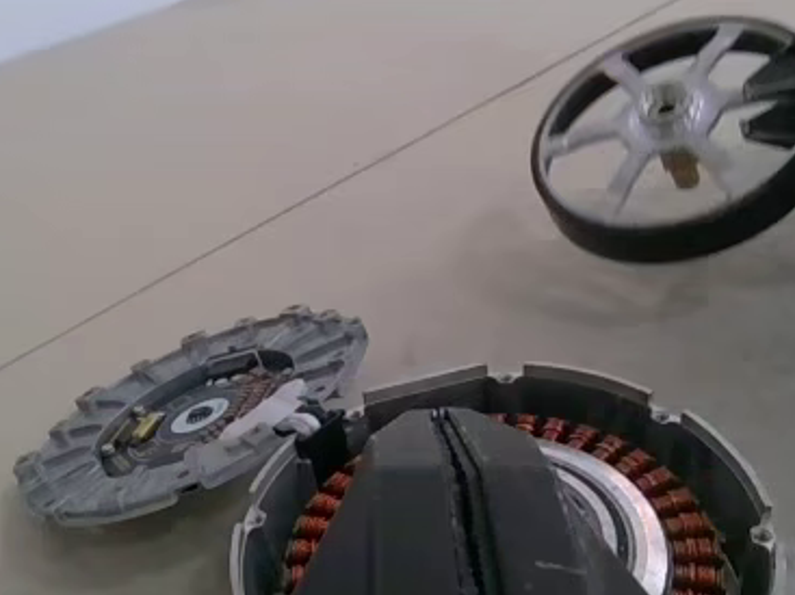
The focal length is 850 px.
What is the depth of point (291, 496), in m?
0.163
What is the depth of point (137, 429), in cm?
19.9
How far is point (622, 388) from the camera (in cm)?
16.3
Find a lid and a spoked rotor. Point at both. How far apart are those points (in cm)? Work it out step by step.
Lid: at (196, 420), depth ≈ 19.5 cm
Spoked rotor: at (672, 91), depth ≈ 22.5 cm
Offset across the image ≈ 14.9 cm
Depth offset = 22.5 − 19.5 = 3.0 cm
Distance = √(offset across the image² + depth offset²) = √(14.9² + 3.0²) = 15.2 cm
